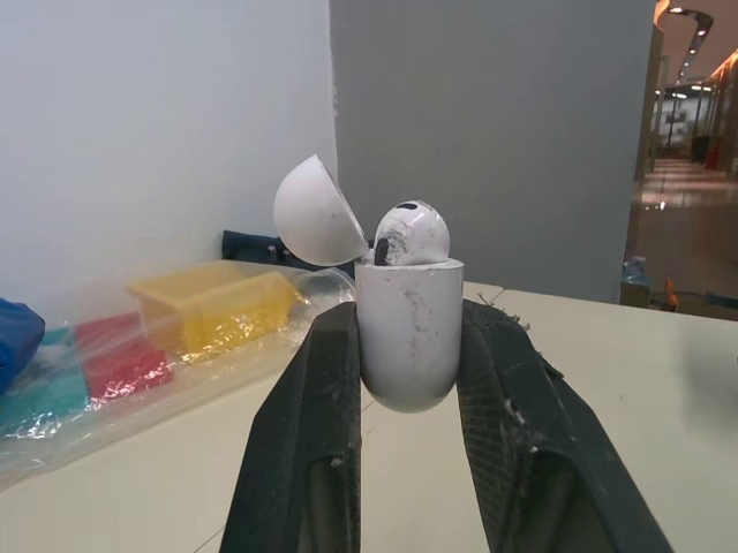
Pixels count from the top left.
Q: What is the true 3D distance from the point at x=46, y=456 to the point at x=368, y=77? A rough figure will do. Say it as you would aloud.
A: eighty centimetres
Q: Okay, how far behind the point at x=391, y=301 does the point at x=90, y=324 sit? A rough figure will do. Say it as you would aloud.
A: forty-three centimetres
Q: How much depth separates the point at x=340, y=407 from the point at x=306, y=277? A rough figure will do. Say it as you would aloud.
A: fifty-three centimetres
